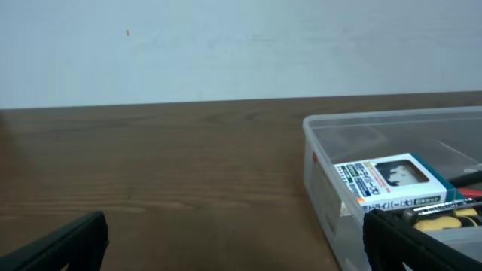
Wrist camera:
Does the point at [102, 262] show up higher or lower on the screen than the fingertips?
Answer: In the camera image, the point at [102, 262] appears lower than the fingertips.
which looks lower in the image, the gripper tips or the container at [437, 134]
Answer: The gripper tips are lower in the image.
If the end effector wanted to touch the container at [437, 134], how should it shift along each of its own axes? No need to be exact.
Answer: It's 29 cm right, 8 cm down and 25 cm forward.
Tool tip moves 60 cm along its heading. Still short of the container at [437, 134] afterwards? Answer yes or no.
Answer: no
